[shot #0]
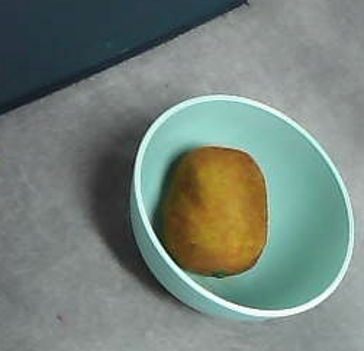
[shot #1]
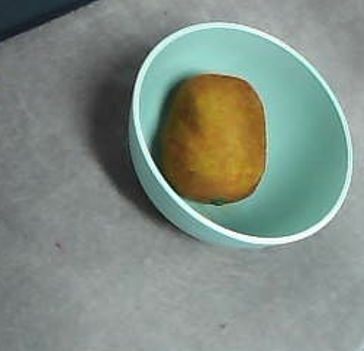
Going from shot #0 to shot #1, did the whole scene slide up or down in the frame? up
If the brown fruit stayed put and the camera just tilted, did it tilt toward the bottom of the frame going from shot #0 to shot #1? yes
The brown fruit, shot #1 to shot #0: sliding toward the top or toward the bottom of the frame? toward the bottom
